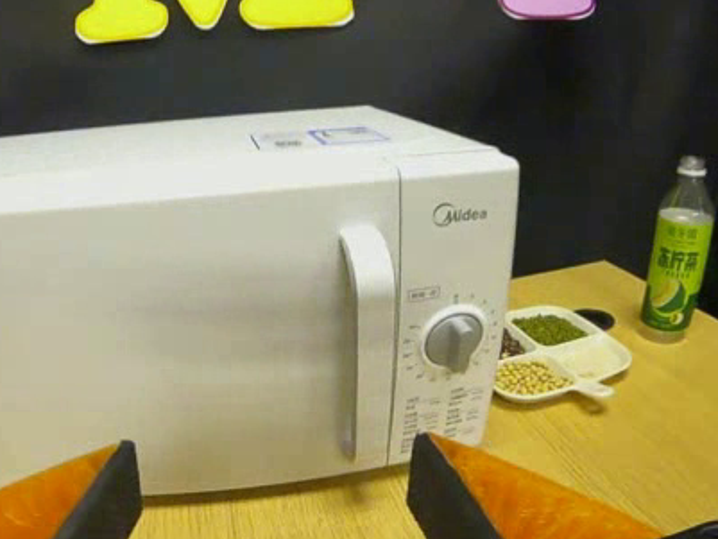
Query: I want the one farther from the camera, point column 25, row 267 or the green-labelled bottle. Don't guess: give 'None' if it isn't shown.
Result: The green-labelled bottle.
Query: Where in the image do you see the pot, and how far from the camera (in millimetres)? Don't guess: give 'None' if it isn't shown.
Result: None
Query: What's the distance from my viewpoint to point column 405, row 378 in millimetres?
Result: 330 mm.
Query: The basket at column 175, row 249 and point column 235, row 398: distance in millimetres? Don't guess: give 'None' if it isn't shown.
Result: None
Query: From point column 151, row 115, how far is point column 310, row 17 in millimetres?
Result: 241 mm.
